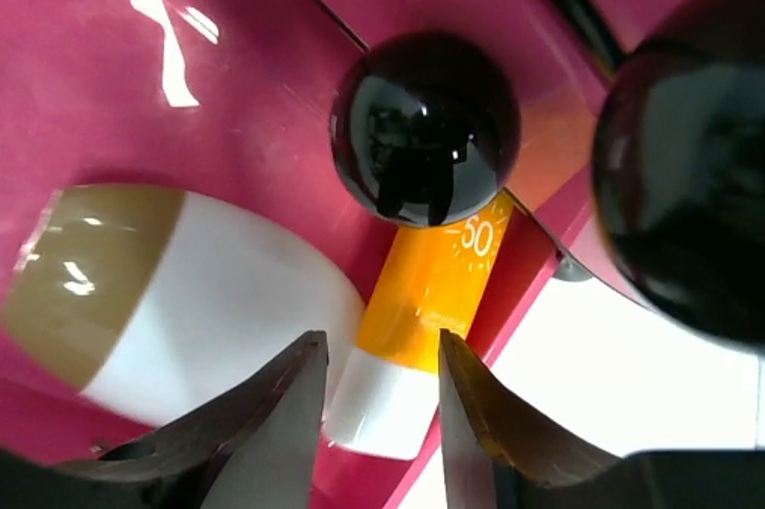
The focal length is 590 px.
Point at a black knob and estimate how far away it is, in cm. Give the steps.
Pixel: (426, 110)
Edge pixels: (425, 33), (425, 225)
Size in the image = 225 - 33 = 192 px
True size ≈ 3.3 cm
Depth = focal length * true size / size in the image = 590 * 3.3 / 192 = 10.1 cm
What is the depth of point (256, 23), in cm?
15.3
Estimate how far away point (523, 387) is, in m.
0.25
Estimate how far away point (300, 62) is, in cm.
16.1
